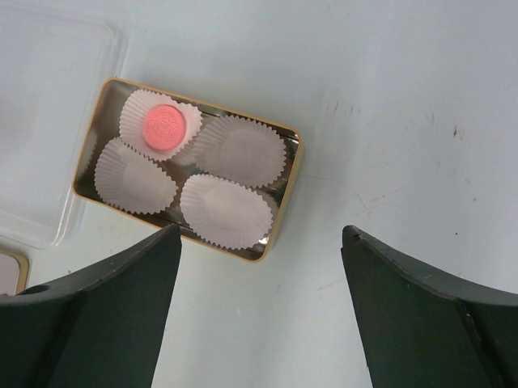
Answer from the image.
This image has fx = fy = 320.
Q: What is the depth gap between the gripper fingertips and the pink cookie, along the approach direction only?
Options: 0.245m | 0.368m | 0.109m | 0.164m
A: 0.164m
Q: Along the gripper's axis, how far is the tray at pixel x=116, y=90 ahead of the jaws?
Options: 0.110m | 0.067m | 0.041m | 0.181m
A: 0.181m
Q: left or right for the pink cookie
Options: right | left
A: left
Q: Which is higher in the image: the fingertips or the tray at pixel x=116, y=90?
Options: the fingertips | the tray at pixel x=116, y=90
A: the tray at pixel x=116, y=90
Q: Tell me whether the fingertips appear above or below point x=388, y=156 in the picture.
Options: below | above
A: below
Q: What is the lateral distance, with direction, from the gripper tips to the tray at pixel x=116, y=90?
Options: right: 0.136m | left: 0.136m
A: left: 0.136m
